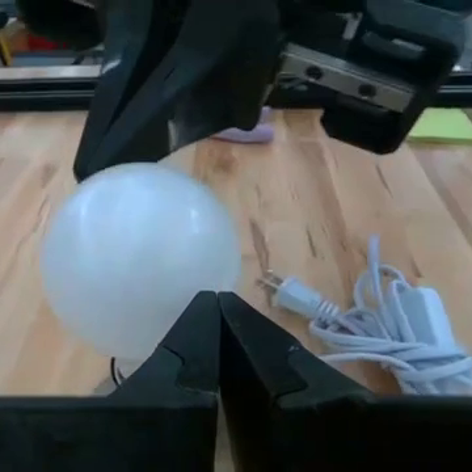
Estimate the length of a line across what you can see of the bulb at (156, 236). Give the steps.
True span ≈ 6.0 cm
Opposite edges: (57, 315), (211, 193)
Apparent span = √((211 − 57)² + (315 − 193)²) = 196 px
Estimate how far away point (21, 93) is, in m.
0.57
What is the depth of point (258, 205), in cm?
37.4
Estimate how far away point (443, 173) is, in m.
0.40
